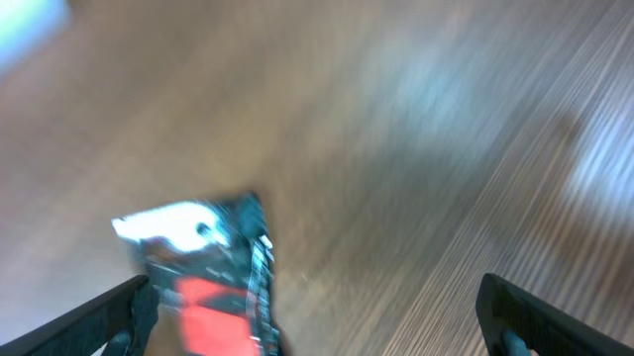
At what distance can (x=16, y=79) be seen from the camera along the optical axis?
208mm

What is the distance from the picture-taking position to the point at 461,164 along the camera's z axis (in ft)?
0.768

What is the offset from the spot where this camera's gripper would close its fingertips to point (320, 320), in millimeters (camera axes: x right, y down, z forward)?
(3, 57, 109)

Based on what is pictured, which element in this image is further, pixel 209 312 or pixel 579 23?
pixel 579 23

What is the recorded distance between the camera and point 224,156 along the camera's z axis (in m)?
0.215

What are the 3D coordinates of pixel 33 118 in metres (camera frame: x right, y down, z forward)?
(-0.184, -0.039, 0.205)

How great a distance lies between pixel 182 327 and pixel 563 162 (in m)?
0.293

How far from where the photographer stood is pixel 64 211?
0.198 m

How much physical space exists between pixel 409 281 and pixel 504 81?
173 mm

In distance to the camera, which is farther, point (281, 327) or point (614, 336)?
point (614, 336)

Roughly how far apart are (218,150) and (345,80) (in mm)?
103

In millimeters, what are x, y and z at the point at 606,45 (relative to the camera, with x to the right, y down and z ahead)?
(244, -112, 269)

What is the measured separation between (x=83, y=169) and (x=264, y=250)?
0.126 meters

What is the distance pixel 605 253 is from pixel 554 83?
0.136m

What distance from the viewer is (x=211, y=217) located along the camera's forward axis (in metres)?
0.207

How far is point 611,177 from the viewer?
0.247m

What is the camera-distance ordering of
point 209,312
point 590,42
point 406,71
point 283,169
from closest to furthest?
point 209,312 → point 283,169 → point 406,71 → point 590,42

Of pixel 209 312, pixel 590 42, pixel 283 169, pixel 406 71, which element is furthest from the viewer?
pixel 590 42

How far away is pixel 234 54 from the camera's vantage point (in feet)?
0.749

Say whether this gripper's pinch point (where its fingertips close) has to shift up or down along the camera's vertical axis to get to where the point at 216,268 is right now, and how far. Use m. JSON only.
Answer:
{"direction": "down", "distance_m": 0.022}

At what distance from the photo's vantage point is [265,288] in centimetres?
20.2

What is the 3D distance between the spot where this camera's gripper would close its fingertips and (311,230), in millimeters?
118

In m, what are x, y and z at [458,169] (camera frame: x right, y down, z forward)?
(0.102, -0.007, 0.233)

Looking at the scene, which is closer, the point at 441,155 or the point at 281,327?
the point at 281,327

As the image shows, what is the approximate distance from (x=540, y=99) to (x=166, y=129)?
281 mm

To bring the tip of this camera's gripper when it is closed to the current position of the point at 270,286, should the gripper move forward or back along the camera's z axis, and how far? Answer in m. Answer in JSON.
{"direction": "forward", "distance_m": 0.109}

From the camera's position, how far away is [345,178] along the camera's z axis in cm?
22.2
